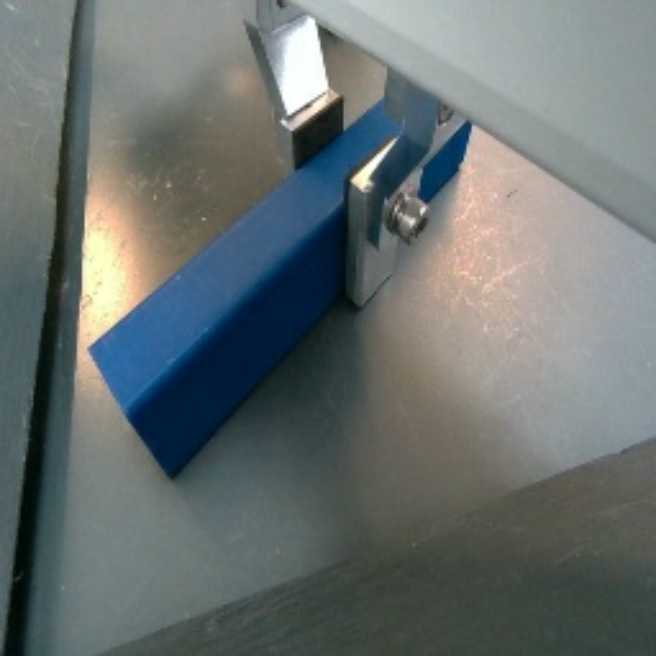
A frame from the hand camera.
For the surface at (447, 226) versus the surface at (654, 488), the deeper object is the surface at (447, 226).
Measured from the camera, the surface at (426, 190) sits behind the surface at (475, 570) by 7.7 cm.
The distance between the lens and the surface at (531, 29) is 5.8 cm.
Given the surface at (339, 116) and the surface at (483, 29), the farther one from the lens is the surface at (339, 116).
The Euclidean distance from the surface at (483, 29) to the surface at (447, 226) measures 10.0 cm.
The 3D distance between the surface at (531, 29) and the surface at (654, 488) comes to 8.6 cm.
